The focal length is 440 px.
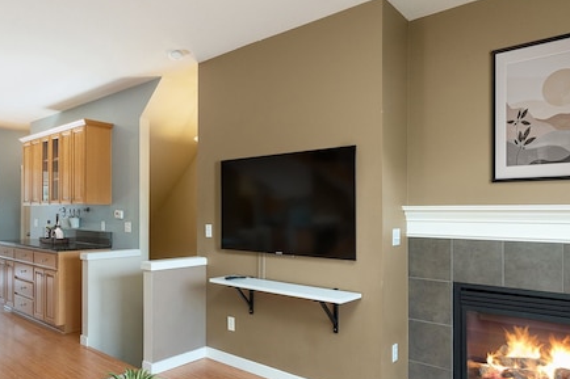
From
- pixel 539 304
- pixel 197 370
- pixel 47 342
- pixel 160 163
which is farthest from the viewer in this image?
pixel 160 163

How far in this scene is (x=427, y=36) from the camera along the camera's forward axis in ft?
10.7

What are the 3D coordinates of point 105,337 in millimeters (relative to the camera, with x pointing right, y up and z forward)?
(-1909, -1579, 4418)

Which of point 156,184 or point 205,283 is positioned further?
point 156,184

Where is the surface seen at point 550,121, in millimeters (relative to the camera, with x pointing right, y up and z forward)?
(1579, 397, 2763)

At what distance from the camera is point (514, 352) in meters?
2.86

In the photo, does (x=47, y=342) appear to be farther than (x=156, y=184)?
No

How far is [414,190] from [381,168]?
1.49 ft

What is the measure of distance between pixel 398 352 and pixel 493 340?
24.2 inches

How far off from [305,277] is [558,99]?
1.96 metres

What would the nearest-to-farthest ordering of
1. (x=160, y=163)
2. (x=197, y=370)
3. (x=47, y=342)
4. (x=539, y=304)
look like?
(x=539, y=304), (x=197, y=370), (x=47, y=342), (x=160, y=163)

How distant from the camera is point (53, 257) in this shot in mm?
4612

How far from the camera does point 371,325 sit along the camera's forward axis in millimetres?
2917

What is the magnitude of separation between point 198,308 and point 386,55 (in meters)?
2.58

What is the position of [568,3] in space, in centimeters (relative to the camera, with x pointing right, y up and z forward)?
(164, 107, 276)

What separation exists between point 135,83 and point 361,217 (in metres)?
3.13

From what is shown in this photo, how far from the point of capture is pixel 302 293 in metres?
2.96

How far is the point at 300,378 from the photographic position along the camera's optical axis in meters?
3.22

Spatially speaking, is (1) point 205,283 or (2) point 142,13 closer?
(2) point 142,13

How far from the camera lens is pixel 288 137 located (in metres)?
3.42

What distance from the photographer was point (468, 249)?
3.01 m

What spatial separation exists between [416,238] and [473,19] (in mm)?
1512

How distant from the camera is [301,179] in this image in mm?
3257
